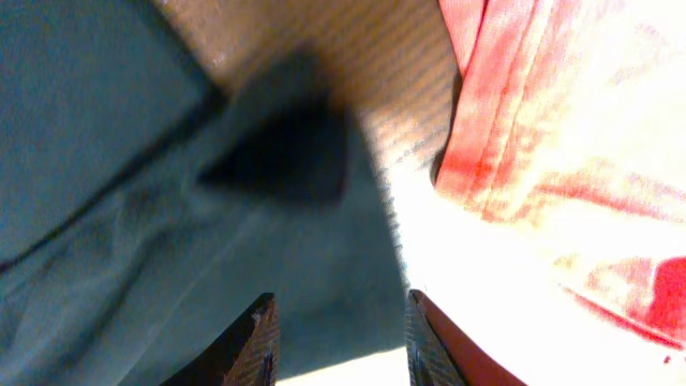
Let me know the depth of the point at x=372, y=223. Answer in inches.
5.3
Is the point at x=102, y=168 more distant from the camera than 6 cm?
yes
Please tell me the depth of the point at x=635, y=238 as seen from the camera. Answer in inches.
4.8
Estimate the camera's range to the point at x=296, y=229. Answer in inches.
5.5
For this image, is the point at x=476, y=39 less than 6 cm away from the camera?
no
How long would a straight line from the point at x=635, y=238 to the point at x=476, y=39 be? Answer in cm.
9.0
